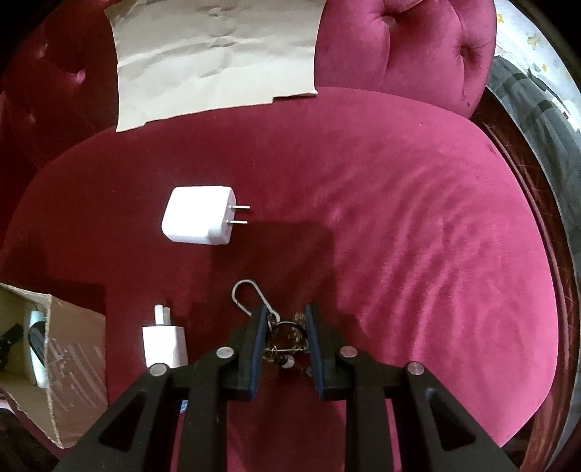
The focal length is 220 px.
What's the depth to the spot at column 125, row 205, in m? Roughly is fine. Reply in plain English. Measured from the camera, the spot at column 125, row 205 is 0.19 m away.
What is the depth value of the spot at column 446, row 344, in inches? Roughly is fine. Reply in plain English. The spot at column 446, row 344 is at a depth of 6 in.
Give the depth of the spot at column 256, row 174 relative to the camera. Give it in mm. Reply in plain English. Seen from the camera, the spot at column 256, row 174 lies at a depth of 197 mm.
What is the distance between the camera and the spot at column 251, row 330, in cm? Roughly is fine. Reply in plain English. Measured from the camera, the spot at column 251, row 330 is 9 cm away.
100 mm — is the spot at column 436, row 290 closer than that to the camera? no
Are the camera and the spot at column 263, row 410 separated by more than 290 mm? no
